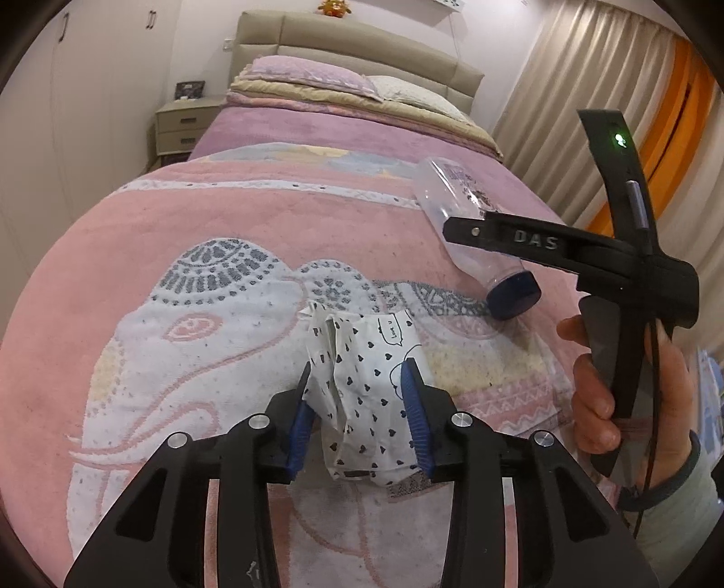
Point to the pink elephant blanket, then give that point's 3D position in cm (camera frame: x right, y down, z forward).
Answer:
(181,253), at (-10.9, -2.8, 14.1)

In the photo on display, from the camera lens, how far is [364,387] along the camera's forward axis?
0.115m

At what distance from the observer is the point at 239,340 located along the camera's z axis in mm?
124

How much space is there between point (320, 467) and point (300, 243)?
0.131 metres

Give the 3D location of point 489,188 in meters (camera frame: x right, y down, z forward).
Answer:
(0.527, -0.465, 1.007)

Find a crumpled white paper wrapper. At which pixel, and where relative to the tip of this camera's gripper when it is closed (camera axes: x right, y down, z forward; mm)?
(362, 362), offset (0, -7, -7)

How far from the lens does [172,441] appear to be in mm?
60

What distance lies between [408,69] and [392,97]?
60.5 cm

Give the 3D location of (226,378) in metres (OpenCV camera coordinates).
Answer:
(-0.061, 0.035, 0.111)

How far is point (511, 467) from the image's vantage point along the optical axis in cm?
6.3

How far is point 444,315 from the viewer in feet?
0.567

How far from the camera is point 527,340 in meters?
0.182

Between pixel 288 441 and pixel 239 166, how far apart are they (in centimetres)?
23.5

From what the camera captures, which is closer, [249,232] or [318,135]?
[249,232]

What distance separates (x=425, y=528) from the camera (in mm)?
91

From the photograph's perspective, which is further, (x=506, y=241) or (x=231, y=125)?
(x=231, y=125)

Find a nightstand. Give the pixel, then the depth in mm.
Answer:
(181, 127), 1234 mm

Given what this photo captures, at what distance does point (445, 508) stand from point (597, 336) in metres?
0.126

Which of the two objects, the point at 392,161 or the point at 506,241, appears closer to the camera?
the point at 506,241

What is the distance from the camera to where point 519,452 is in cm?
6.4

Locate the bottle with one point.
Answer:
(444,190)
